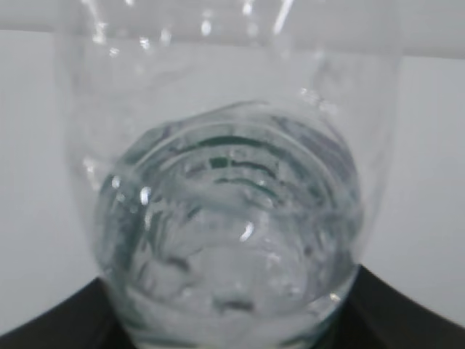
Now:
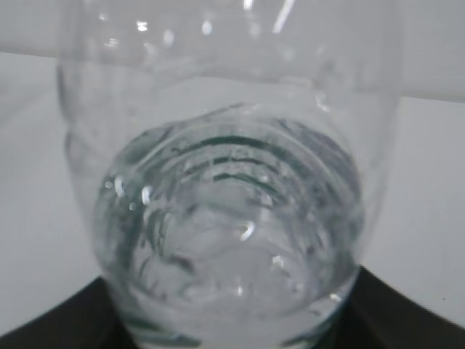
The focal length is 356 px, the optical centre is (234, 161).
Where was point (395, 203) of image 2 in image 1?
[412, 178]
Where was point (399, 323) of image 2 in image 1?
on the gripper
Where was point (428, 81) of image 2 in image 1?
[435, 40]
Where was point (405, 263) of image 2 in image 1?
[434, 252]
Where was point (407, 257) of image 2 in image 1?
[434, 243]
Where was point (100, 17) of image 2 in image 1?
out of view
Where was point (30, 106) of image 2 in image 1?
out of view
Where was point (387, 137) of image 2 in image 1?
[394, 102]
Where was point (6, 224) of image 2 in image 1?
out of view
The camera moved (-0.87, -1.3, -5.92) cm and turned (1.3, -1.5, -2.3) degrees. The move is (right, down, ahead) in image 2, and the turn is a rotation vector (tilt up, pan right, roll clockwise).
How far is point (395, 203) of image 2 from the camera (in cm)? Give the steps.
Same point in image 1: (412, 178)
Lens distortion: small
With the camera's turn undone = (412, 178) rotated by (-1.3, 1.5, 2.3) degrees = (423, 194)
Shift in x = 423 − 395 = 28 px
Pixels from centre = 423 − 234 = 189 px
Depth = (focal length × move right − pixels from centre × move ahead) / shift = (356 × (-0.87) − 189 × (-5.92)) / 28 = (-309.72 − (-1118.88)) / 28 = 809.16 / 28 = 28.9 cm
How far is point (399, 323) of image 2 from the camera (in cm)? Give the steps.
Same point in image 1: it moves with the camera, so can't triangulate
Estimated depth ≈ 6.5 cm
